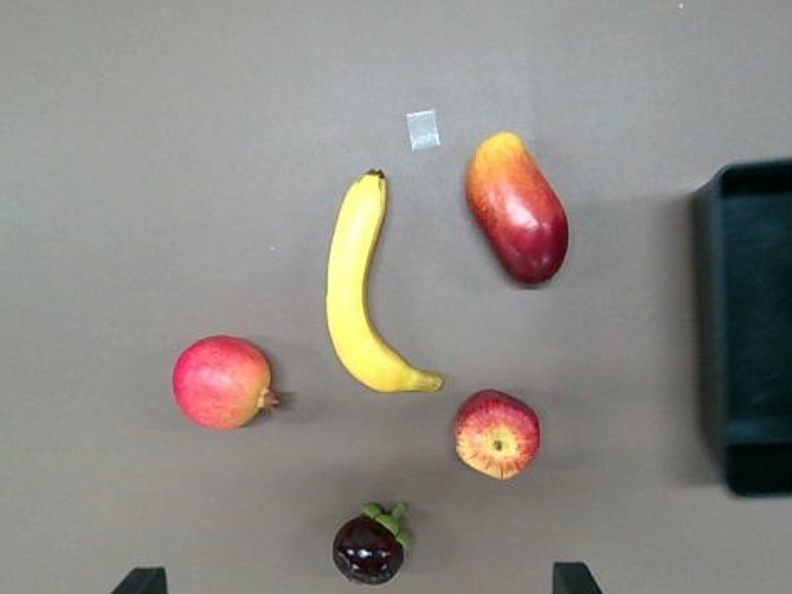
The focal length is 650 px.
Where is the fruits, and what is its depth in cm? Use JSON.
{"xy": [367, 551], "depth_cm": 53.9}
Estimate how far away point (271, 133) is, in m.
0.55
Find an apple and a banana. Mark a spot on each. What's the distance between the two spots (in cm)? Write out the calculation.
Apple: pixel (498, 431), depth ≈ 51.1 cm
Banana: pixel (357, 286), depth ≈ 53.5 cm
Difference in the image plane ≈ 16.1 cm
Depth difference = 53.5 - 51.1 = 2.4 cm
Distance = √(difference in the image plane² + depth difference²) = √(16.1² + 2.4²) = 16.3 cm
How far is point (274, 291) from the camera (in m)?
0.57
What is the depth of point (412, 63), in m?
0.53
